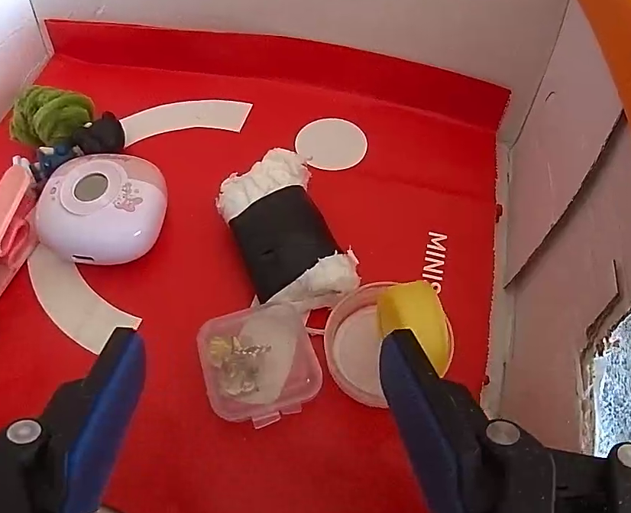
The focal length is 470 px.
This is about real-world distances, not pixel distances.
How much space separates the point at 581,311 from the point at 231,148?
158 mm

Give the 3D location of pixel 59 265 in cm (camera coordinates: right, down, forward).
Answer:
(-10.0, 0.5, 16.6)

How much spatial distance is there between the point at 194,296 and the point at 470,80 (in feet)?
0.497

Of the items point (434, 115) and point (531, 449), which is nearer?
point (531, 449)

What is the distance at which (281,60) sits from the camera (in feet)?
0.711

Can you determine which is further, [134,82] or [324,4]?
[134,82]

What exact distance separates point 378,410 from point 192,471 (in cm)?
6.0

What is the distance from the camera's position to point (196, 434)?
0.135m

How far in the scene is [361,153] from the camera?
0.205 metres

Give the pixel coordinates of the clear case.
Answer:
[260, 365]

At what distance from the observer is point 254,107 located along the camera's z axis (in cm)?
21.9

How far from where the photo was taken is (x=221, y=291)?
166 mm

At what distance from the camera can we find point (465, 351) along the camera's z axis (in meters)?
0.155

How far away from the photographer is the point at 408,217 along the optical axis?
0.615 ft

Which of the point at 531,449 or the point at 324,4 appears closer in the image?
the point at 531,449

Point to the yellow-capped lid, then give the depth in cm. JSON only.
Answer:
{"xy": [414, 310], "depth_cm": 13.6}

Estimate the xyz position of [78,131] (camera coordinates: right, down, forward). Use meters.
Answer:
(-0.102, -0.053, 0.180)

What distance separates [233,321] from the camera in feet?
0.477
